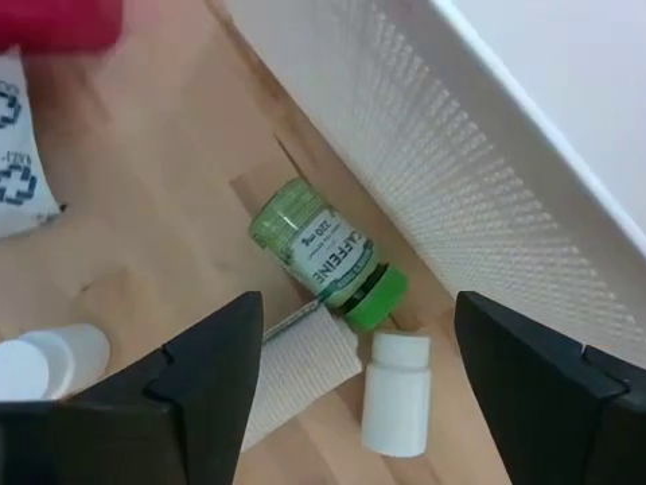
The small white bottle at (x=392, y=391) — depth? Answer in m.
About 0.27 m.
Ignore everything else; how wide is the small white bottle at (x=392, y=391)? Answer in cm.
About 4 cm, judging by the image.
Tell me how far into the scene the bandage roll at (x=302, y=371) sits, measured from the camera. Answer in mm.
It's about 262 mm away.
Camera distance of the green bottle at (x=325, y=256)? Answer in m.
About 0.26 m from the camera.
